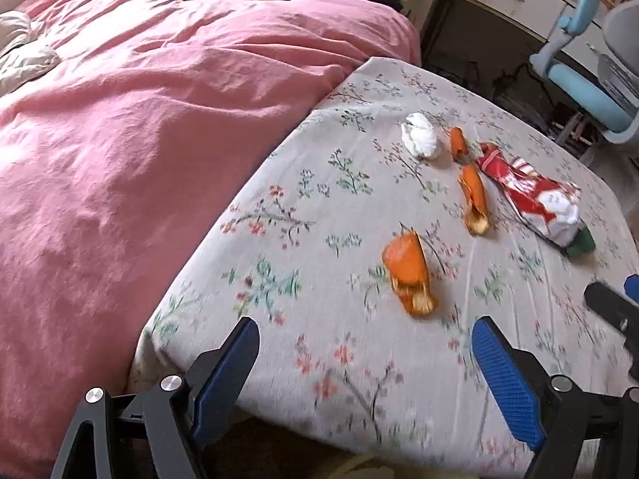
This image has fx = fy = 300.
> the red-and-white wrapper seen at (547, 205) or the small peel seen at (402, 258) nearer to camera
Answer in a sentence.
It looks like the small peel is nearer.
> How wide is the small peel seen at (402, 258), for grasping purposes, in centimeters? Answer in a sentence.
That'd be about 2.3 centimetres.
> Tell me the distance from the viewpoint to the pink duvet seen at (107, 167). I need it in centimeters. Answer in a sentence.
The camera is 14.3 centimetres from the pink duvet seen at (107, 167).
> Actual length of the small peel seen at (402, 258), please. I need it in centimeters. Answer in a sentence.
It comes to about 5.0 centimetres.
